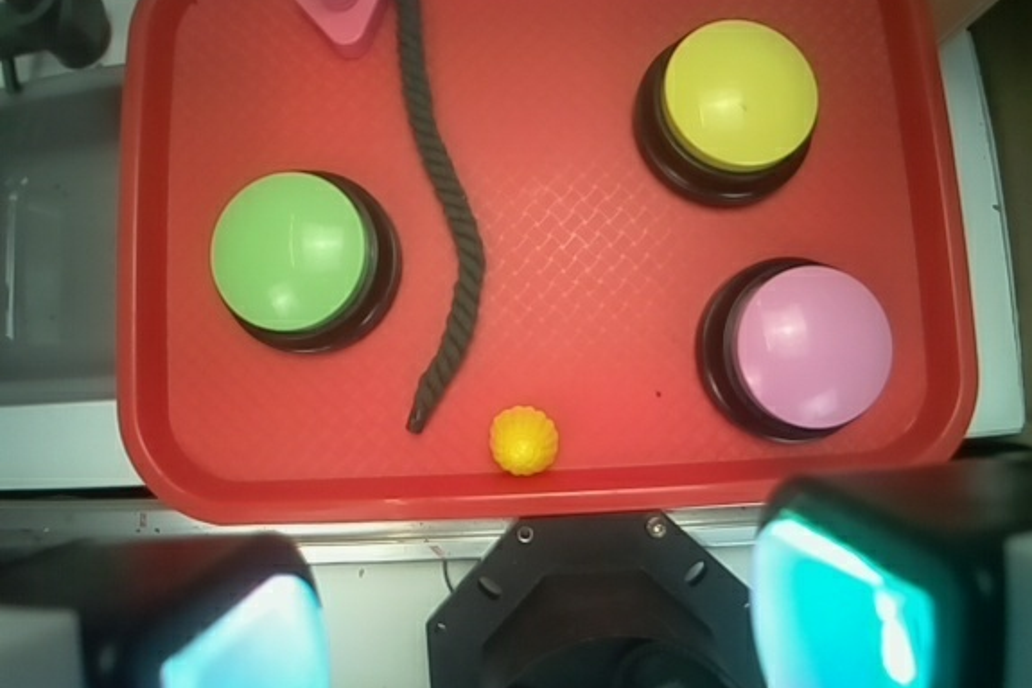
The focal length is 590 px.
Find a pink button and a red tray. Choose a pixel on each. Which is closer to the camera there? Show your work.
Pink button: pixel (812, 345), depth: about 25.1 cm
Red tray: pixel (593, 403), depth: about 28.7 cm
Compare the depths: 25.1 < 28.7
Closer: pink button
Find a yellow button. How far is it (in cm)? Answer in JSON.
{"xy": [740, 92], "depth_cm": 26.3}
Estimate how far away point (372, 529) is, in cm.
28.3
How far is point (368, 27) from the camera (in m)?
0.286
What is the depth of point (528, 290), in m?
0.290
